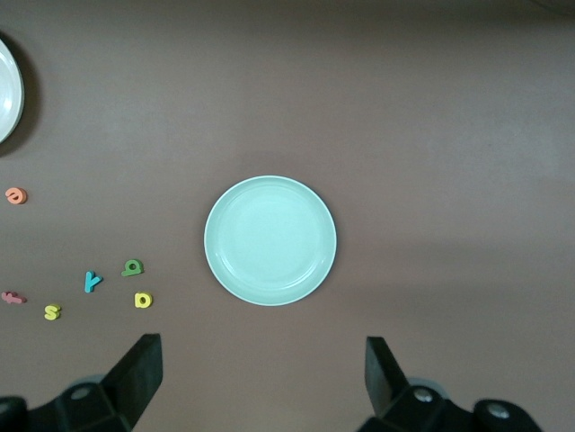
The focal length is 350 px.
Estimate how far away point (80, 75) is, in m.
0.520
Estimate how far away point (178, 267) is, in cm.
55.6
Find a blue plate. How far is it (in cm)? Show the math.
Location: (270, 242)
Endpoints: (204, 240), (335, 240)
Span in pixels = 335 - 204 = 131 px
Real span ≈ 19.8 cm
Distance = focal length · real span / span in pixels = 350 · 19.8 / 131 = 52.9 cm
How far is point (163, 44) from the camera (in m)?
0.512
